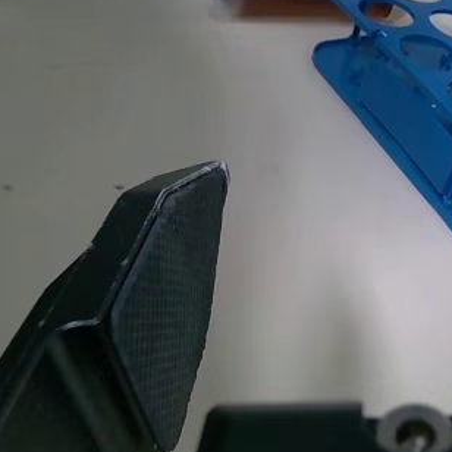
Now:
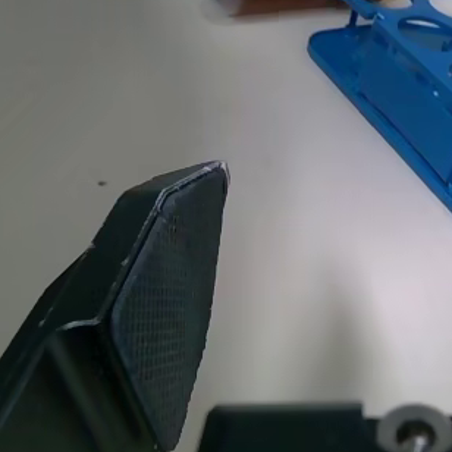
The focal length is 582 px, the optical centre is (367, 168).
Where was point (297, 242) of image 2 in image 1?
[300, 248]
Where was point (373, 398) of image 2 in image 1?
[372, 399]
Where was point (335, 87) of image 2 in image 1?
[338, 97]
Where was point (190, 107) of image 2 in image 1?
[201, 114]
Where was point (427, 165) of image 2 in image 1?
[423, 176]
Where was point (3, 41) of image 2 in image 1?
[24, 45]
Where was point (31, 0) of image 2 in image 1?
[50, 4]
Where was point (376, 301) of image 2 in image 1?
[372, 305]
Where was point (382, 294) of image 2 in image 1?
[377, 298]
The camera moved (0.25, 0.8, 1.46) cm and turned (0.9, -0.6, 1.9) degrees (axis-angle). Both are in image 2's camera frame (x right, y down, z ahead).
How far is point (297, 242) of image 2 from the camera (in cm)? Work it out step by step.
In image 1: (300, 248)
Lens distortion: small
Without the rotation = (300, 248) rotated by (-0.9, 0.6, -1.9) degrees = (309, 259)
Disparity in y = 259 − 242 = 17 px
Pixels from centre = 259 − 168 = 91 px
Depth = (focal length × move down − pixels from centre × move ahead) ÷ disparity = (582 × 0.8 − 91 × 1.46) ÷ 17 = (465.6 − 132.86) ÷ 17 = 332.74 ÷ 17 = 19.6 cm
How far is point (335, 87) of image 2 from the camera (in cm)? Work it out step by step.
In image 1: (338, 97)
Lens distortion: small
Without the rotation = (338, 97) rotated by (-0.9, 0.6, -1.9) degrees = (342, 107)
Disparity in y = 107 − 87 = 20 px
Pixels from centre = 107 − 168 = -61 px
Depth = (focal length × move down − pixels from centre × move ahead) ÷ disparity = (582 × 0.8 − (-61) × 1.46) ÷ 20 = (465.6 − (-89.06)) ÷ 20 = 554.66 ÷ 20 = 27.7 cm
